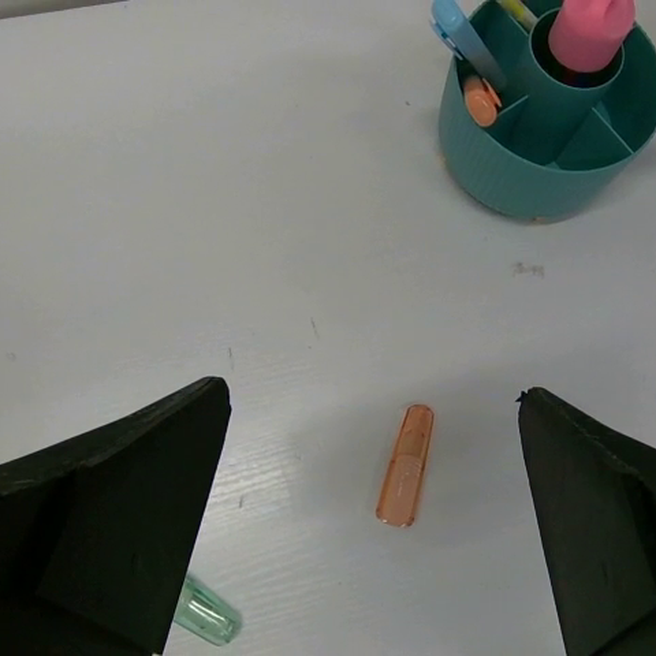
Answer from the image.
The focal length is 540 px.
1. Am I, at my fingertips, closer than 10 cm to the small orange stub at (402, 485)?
No.
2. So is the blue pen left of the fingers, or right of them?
right
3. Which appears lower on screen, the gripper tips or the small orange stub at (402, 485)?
The small orange stub at (402, 485).
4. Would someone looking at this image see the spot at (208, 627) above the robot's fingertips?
No.
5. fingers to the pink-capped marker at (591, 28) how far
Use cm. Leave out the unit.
26.8
